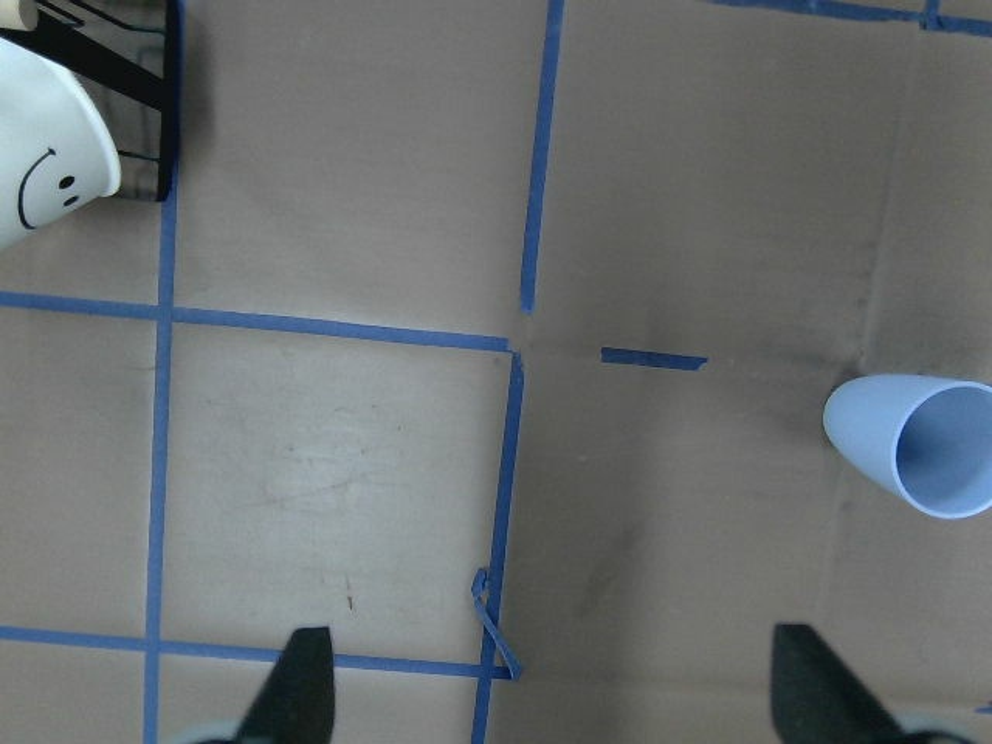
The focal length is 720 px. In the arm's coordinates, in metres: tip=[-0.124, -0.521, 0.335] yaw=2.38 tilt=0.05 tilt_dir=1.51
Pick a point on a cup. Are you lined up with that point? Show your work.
Cup: at (935, 430)
Where the gripper would land: (503, 389)
Error right in the image ≈ 0.281 m
Error up in the image ≈ -0.024 m
Image right, in the arm's axes = (cos(yaw), sin(yaw)) = (cos(2.38), sin(2.38)) = (-0.724, 0.690)
Image up, in the arm's axes = (-sin(yaw), cos(yaw)) = (-0.690, -0.724)
Move = error right · image right + error up · image up = 0.281 · (-0.724, 0.690) + (-0.024) · (-0.690, -0.724) = (-0.187, 0.211) m
Goal = tip + move = (-0.124, -0.521) + (-0.187, 0.211) = (-0.311, -0.310) m
Length of the move = √((-0.187)² + 0.211²) = 0.282 m
Lined up (within 0.02 m)? 0.282 ≥ 0.02, so no
